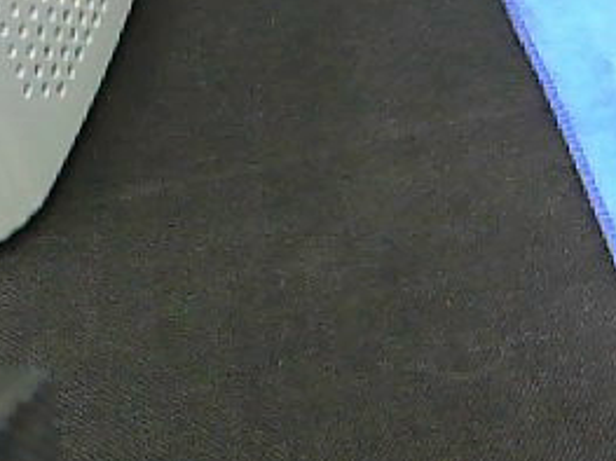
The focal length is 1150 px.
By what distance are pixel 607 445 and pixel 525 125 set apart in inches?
5.74

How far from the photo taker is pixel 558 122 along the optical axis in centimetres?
47.2

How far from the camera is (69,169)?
48.3 centimetres

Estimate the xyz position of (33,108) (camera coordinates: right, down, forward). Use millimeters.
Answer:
(-102, -46, 445)

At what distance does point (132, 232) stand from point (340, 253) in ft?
0.271

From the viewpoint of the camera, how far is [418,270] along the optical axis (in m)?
0.435

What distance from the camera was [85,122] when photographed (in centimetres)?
49.9

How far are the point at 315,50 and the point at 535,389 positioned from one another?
19.1 cm

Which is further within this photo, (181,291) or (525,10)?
(525,10)

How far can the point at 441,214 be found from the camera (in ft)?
1.477

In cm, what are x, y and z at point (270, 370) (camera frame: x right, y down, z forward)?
(-1.3, 4.9, 41.6)

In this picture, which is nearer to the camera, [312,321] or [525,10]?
[312,321]

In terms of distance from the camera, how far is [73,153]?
0.489 meters

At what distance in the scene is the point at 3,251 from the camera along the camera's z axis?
462 millimetres

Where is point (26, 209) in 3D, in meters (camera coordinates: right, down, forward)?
(-0.107, -0.009, 0.458)

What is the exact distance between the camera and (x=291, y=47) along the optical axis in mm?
514

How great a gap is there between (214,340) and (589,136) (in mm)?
172

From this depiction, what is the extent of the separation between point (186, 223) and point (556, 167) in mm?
149

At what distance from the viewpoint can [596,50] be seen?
0.495 m

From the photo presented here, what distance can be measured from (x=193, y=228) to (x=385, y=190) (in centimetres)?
7.6
